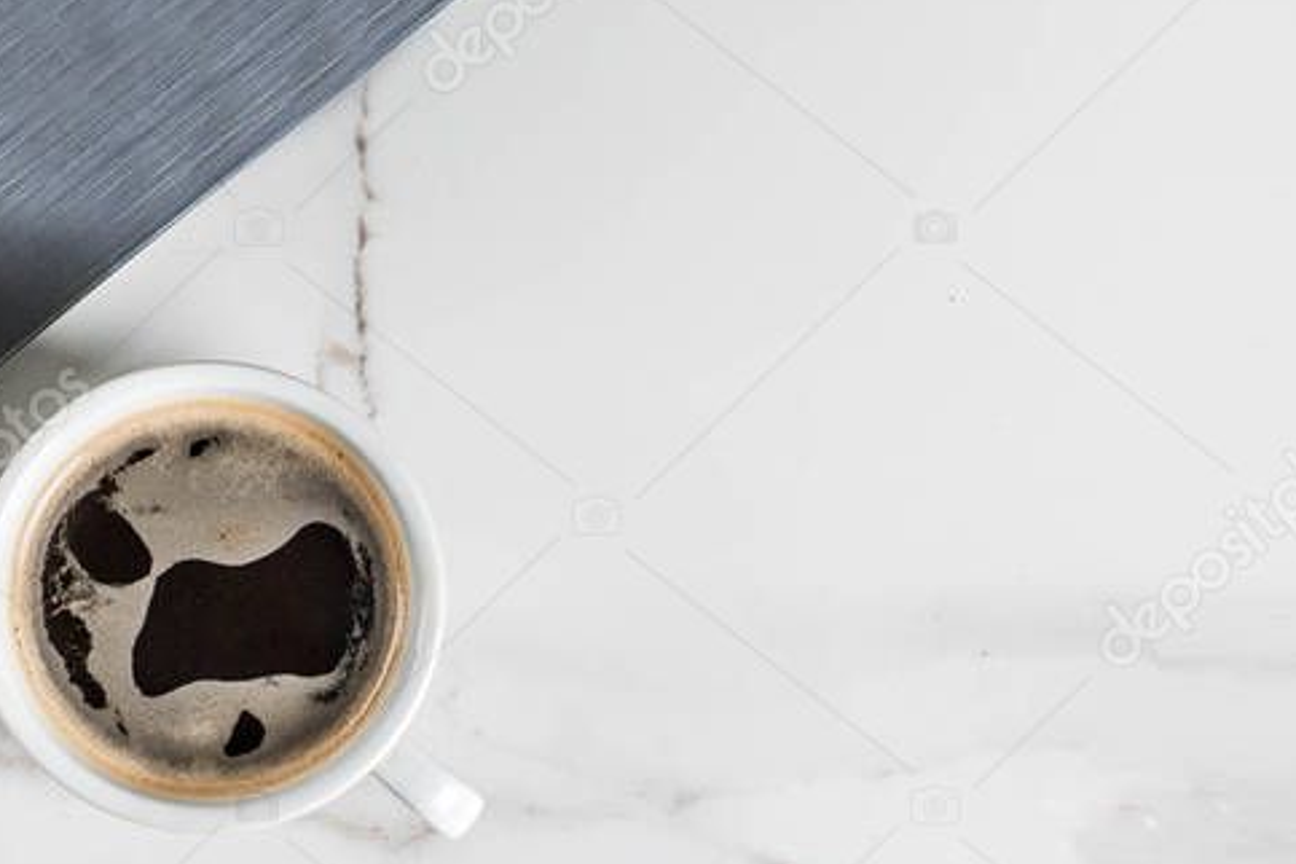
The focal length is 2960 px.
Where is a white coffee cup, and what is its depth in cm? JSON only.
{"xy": [347, 758], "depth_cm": 57.8}
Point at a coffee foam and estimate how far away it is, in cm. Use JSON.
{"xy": [210, 599], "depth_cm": 60.5}
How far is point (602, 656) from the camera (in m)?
0.637
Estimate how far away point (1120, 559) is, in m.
0.641
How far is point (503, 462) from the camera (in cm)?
63.6
